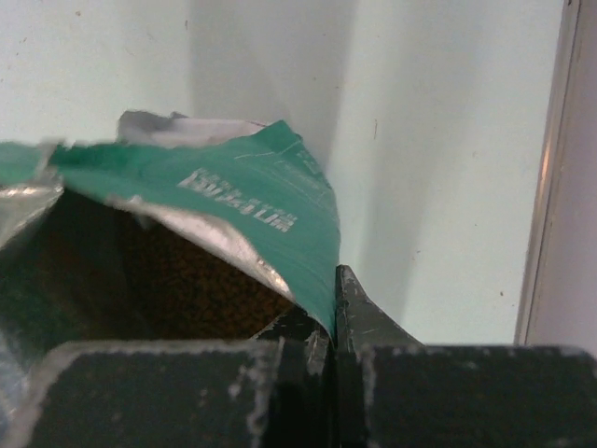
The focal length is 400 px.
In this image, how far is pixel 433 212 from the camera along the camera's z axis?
51.1 cm

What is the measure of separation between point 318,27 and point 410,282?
33.4 cm

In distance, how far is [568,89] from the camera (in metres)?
0.55

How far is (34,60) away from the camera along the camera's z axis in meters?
0.43

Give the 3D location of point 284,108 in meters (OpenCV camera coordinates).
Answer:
(-0.016, -0.134, 0.470)

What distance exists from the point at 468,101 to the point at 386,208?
18.0 centimetres

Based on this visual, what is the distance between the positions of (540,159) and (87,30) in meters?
0.58

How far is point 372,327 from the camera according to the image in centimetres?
8.5

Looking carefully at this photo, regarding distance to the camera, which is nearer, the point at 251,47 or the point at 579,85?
the point at 251,47

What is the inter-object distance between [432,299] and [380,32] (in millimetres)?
346

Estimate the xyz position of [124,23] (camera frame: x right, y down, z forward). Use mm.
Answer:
(-181, -210, 437)

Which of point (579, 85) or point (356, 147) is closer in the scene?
point (356, 147)

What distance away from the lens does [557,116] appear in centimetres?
54.3

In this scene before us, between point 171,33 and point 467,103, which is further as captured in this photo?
point 467,103

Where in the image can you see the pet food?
(189, 299)

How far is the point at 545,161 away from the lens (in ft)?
1.76

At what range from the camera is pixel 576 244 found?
21.25 inches

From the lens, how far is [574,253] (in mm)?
543
